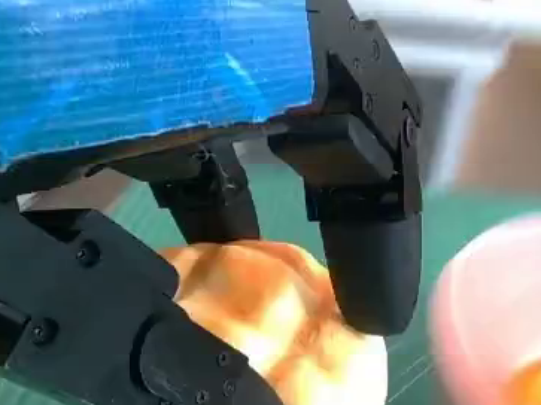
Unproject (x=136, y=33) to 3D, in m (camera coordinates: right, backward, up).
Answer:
(-0.015, -0.066, 0.019)

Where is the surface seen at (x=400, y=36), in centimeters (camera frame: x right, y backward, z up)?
(23.1, -103.1, 29.6)

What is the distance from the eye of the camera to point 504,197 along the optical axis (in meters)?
0.513

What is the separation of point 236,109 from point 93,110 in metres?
0.019

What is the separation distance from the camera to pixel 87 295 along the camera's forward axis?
0.084 metres

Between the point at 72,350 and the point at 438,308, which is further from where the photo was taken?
the point at 438,308

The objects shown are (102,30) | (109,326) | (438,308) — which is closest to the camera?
(102,30)

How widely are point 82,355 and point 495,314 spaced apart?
0.251m

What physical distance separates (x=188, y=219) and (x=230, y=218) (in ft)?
0.037

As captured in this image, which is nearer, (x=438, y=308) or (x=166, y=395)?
(x=166, y=395)

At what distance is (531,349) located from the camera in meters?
0.301

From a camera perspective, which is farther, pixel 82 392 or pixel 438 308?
pixel 438 308

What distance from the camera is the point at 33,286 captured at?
77 millimetres

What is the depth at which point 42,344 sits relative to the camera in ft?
0.257

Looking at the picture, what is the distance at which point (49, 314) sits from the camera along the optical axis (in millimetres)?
79

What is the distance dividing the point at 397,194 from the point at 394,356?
0.792ft

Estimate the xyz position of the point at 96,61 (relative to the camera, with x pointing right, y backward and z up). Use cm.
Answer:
(-1.8, -6.3, 1.5)

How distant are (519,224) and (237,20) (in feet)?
0.856

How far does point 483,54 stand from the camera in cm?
103.5

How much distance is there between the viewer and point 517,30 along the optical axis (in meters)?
0.989

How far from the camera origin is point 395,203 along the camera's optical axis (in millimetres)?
117

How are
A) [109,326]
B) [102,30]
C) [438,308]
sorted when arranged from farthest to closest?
[438,308]
[109,326]
[102,30]
